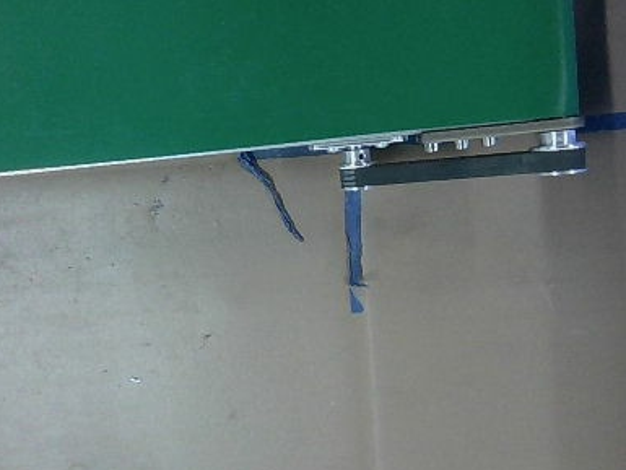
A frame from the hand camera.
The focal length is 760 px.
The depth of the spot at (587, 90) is 43.7 cm.
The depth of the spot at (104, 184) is 45.1 cm.
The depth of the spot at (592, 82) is 43.6 cm.
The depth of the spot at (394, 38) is 36.9 cm.
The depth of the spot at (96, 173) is 45.1 cm.
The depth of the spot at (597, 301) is 45.3 cm.
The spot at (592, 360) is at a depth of 45.8 cm.
